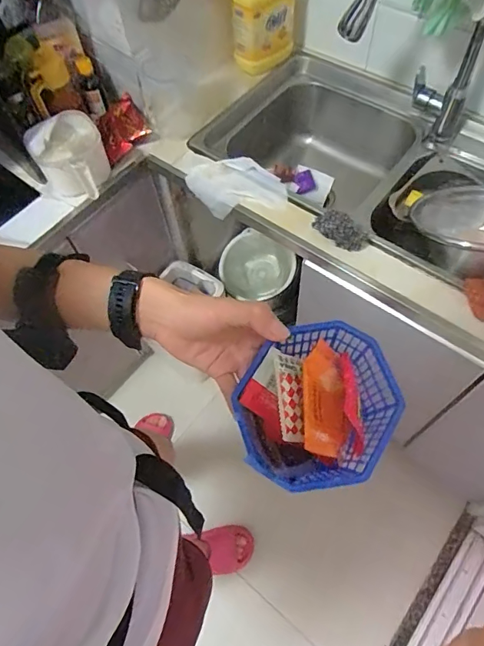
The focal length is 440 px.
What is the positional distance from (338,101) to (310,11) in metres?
0.205

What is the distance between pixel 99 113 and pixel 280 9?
469mm

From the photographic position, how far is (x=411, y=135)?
1.052 meters

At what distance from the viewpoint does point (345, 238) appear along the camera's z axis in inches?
31.82

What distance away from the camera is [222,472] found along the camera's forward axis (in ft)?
4.725

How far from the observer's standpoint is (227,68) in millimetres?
1079

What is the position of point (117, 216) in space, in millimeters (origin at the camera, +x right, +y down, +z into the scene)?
(-372, -316, 1302)

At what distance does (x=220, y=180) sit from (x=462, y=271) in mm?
507

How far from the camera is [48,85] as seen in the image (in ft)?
2.916

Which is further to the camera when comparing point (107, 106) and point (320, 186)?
point (320, 186)

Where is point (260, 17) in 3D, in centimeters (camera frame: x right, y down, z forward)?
(4.2, -68.8, 99.9)

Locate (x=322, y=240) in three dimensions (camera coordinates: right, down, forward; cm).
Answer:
(15.2, -15.6, 83.2)

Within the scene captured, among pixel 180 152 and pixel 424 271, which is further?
pixel 180 152

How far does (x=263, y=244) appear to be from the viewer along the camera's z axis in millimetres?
1386

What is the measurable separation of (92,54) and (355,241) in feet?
2.347

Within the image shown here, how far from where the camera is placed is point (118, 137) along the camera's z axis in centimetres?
96.8

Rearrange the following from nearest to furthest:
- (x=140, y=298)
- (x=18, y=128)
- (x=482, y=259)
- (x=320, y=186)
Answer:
(x=140, y=298) → (x=482, y=259) → (x=18, y=128) → (x=320, y=186)

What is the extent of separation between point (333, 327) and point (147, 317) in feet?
0.515

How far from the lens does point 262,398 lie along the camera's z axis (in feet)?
1.062

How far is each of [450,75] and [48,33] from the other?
86.4 centimetres

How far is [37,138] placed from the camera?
2.806 feet

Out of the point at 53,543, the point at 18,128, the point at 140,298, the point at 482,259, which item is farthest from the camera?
the point at 18,128
